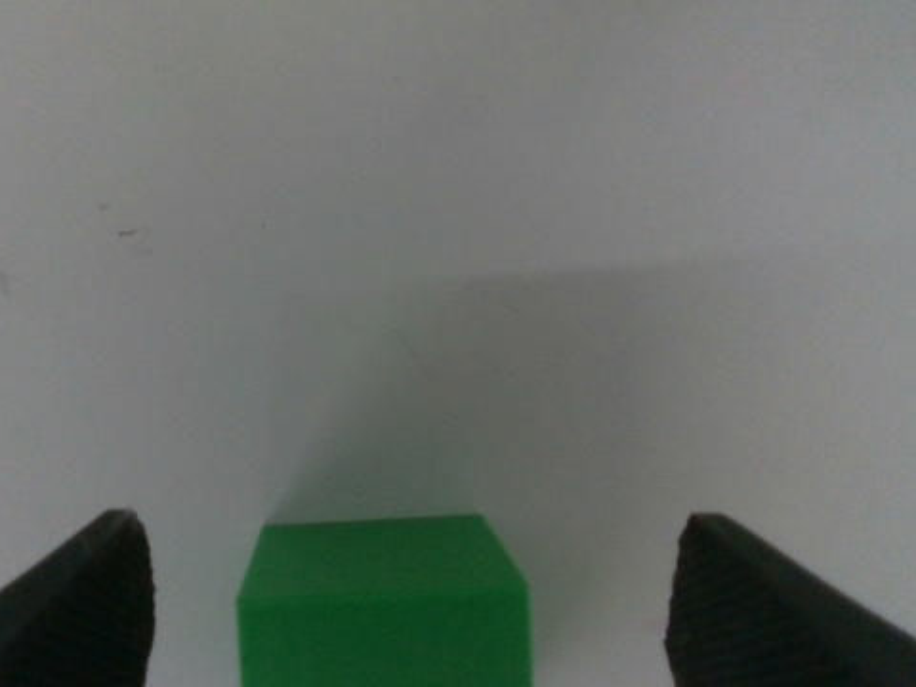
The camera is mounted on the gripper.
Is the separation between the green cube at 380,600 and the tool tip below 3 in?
yes

